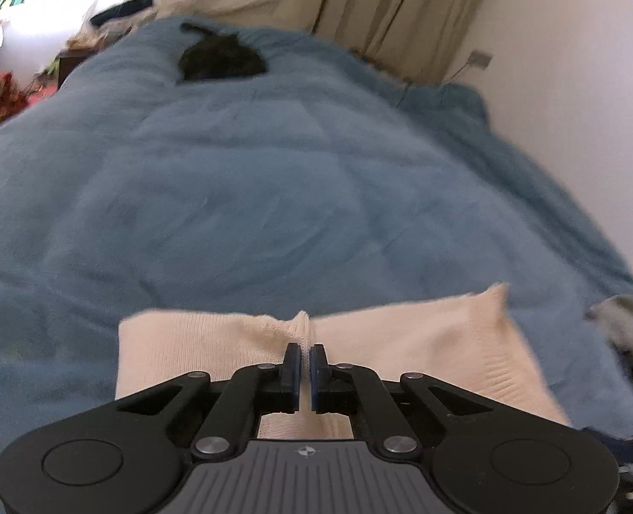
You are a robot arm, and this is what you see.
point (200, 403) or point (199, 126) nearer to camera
Point (200, 403).
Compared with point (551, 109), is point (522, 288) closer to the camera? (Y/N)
Y.
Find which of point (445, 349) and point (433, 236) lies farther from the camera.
Point (433, 236).
